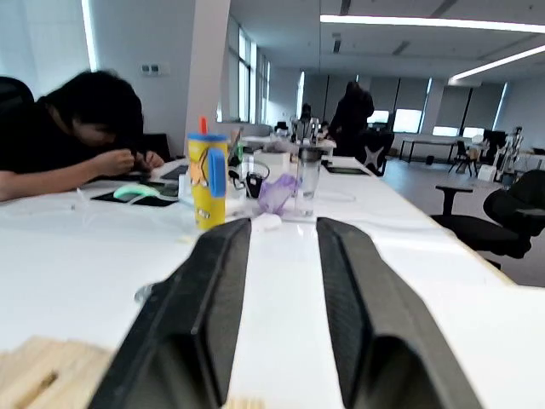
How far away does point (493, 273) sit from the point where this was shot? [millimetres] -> Roughly 474 mm.
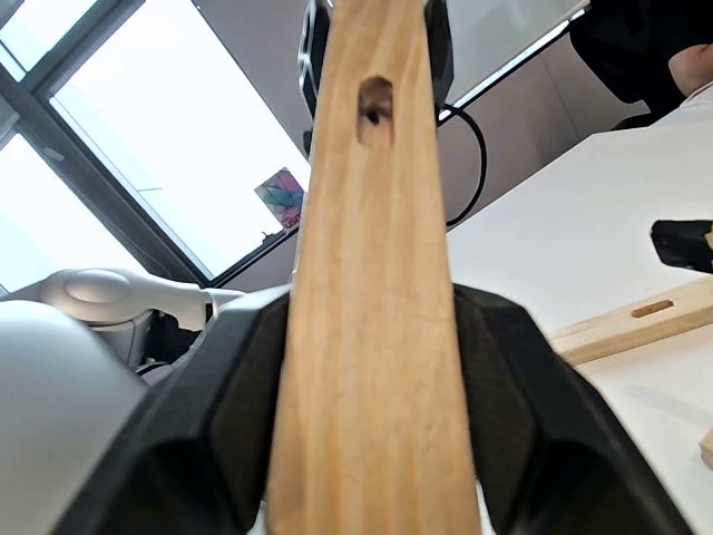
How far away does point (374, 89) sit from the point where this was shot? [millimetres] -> Roughly 104 mm.
